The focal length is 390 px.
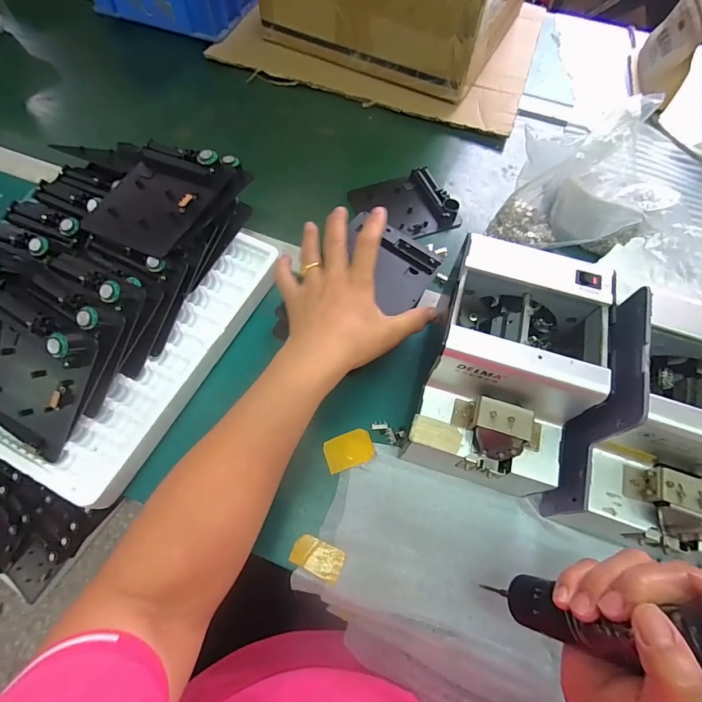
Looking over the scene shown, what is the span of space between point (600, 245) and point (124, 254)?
577 millimetres

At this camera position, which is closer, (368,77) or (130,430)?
(130,430)

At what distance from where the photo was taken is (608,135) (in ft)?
1.37

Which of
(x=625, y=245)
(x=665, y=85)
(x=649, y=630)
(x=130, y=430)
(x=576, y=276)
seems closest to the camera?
(x=649, y=630)

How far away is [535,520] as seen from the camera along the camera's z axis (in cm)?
37.0

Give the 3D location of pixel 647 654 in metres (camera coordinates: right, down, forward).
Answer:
(0.143, 0.146, 0.190)

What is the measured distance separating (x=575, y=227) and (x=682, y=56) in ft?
1.25

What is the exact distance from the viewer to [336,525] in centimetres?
36.9

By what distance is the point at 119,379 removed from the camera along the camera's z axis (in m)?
0.41

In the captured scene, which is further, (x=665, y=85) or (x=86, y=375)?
(x=665, y=85)

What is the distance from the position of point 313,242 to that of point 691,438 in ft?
1.12

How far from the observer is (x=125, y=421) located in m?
0.39

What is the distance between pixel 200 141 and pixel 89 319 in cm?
38.1

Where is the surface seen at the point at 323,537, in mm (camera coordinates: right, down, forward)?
(-26, 173, 364)

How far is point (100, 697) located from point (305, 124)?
67.4 centimetres

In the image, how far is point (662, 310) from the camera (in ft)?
1.42

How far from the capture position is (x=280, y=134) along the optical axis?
603 mm

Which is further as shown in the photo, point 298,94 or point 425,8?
point 298,94

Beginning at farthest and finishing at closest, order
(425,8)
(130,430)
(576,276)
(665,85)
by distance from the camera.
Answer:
(665,85), (425,8), (130,430), (576,276)

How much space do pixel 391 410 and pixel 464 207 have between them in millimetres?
332

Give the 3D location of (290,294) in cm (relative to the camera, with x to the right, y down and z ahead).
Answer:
(-5.6, -5.3, 36.5)

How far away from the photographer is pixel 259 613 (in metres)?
0.46

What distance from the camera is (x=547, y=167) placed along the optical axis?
48.3cm
